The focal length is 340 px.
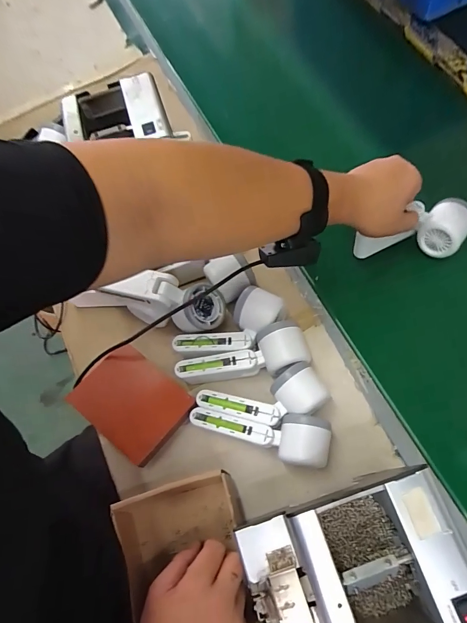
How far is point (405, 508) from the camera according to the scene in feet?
0.742

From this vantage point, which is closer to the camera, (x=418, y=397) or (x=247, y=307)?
(x=247, y=307)

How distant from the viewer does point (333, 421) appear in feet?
1.295

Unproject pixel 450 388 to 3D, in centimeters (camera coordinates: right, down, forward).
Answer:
(44.6, 16.8, 63.4)

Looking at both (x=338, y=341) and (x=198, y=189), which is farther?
(x=338, y=341)

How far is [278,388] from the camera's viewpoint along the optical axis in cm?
39.1

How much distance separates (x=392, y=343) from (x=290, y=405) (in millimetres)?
409

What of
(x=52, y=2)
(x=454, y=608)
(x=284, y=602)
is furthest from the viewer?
(x=52, y=2)

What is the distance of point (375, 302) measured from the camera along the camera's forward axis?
2.231ft

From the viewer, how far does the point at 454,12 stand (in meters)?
0.750

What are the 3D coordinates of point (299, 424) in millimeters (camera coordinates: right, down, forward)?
(75, 133, 355)

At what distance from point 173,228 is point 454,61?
2.302ft

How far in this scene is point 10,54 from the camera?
0.985 metres

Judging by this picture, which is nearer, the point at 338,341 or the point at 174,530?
the point at 174,530

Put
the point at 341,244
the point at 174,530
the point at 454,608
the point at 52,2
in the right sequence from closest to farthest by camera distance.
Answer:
the point at 454,608 → the point at 174,530 → the point at 341,244 → the point at 52,2

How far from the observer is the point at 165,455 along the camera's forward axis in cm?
42.2

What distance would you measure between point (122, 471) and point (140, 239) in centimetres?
29.7

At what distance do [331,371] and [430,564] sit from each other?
23.9 cm

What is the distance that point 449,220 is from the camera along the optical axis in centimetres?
46.1

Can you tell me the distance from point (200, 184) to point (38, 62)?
0.869m

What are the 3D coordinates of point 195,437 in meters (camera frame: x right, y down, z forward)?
(-0.048, 0.175, 0.429)

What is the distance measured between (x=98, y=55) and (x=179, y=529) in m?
0.914

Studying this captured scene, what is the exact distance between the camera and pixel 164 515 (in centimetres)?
37.6
